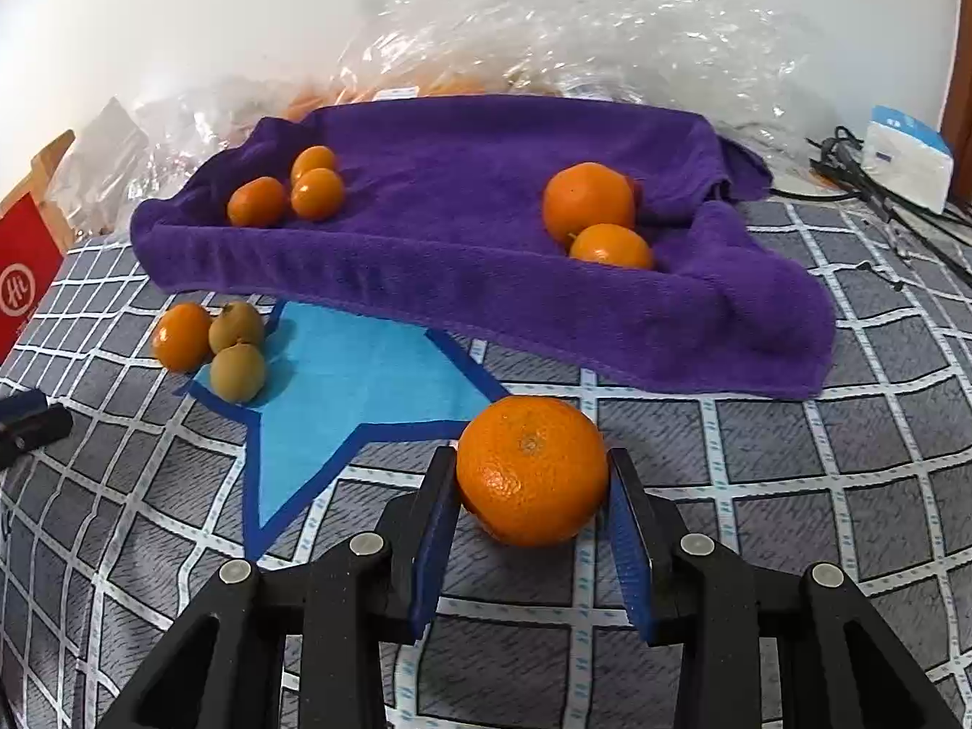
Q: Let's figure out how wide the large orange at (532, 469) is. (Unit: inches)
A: 1.4
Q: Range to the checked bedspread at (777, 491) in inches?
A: 4.8
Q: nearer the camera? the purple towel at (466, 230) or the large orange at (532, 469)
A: large orange
